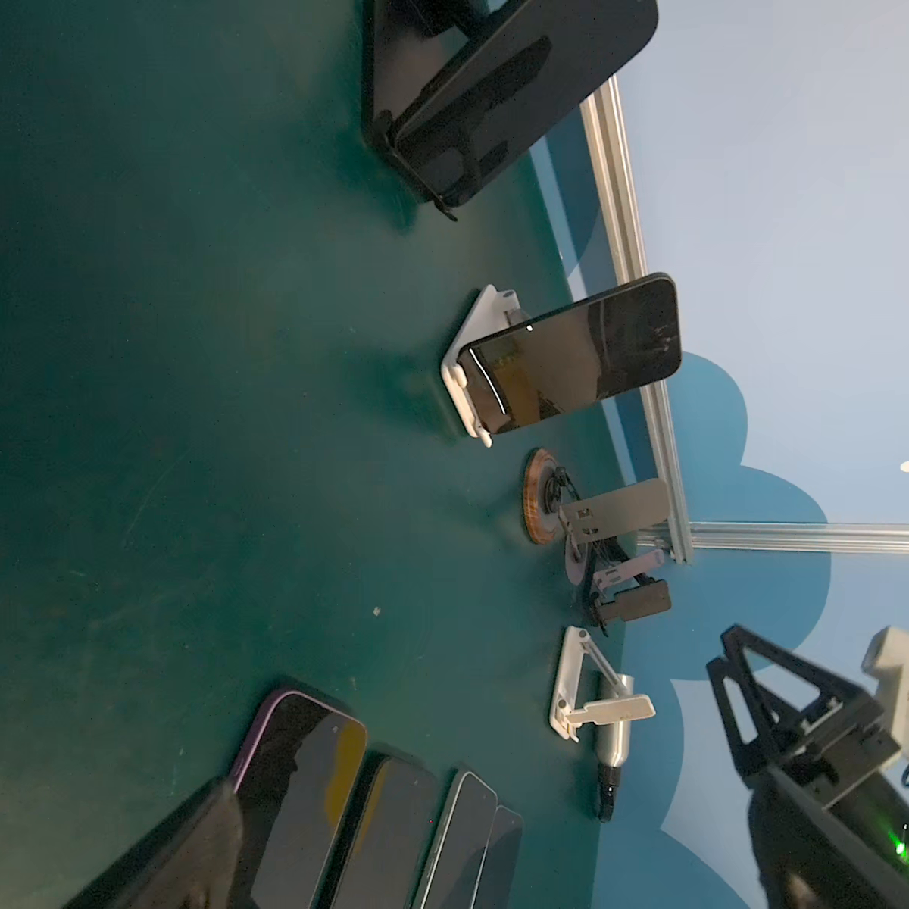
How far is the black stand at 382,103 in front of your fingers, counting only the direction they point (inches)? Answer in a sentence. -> The remaining forward travel before the fingers are even with the black stand at 382,103 is 11.2 in.
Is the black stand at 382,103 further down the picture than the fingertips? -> No.
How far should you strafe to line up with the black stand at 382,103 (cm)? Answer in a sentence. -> The lateral offset of the black stand at 382,103 from the gripper fingertips is 5.8 cm left.
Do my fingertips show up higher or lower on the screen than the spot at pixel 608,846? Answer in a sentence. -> The fingertips are higher in the shot.
